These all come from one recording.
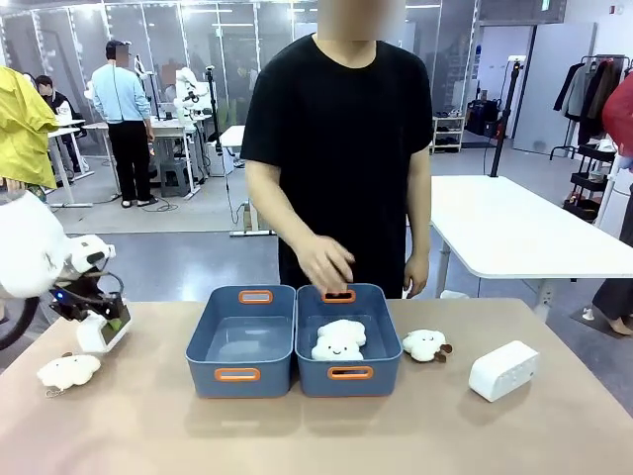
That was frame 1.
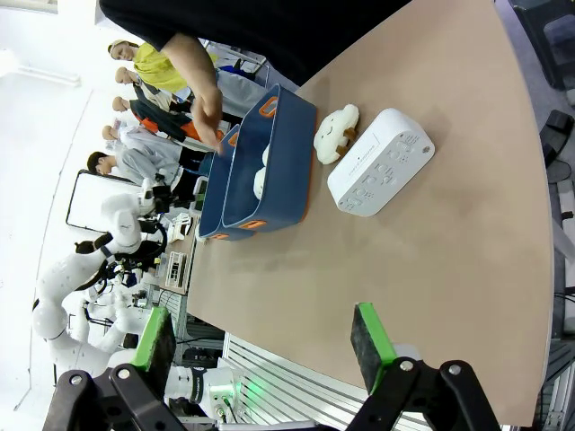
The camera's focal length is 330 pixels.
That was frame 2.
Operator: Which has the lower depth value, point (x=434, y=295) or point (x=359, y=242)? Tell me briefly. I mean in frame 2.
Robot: The nearer one is point (x=434, y=295).
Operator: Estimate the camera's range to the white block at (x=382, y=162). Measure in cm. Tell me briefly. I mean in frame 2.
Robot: It's roughly 35.0 cm from the lens.
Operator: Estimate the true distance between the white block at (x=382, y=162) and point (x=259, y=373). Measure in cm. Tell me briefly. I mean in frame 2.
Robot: Around 77.9 cm.
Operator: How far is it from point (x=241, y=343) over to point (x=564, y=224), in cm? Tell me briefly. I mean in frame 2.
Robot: Around 124.8 cm.
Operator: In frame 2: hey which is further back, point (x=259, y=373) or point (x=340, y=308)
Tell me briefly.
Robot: Point (x=259, y=373), I'd say.
